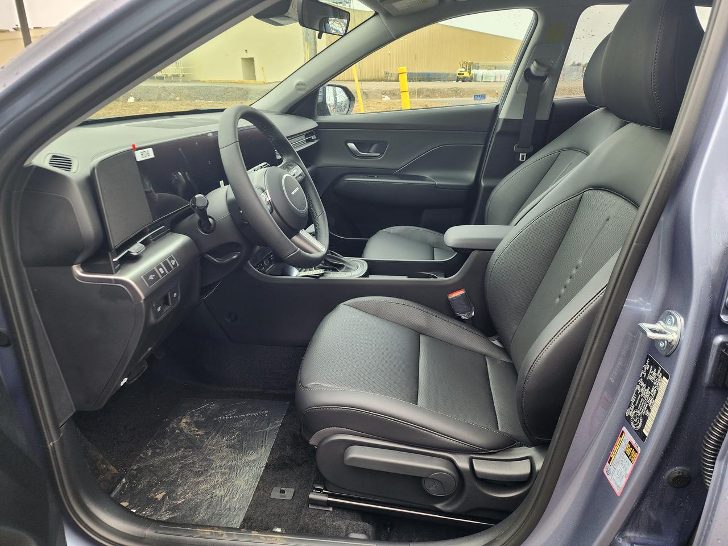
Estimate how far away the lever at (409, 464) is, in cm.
90.1
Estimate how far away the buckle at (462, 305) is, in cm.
129.4
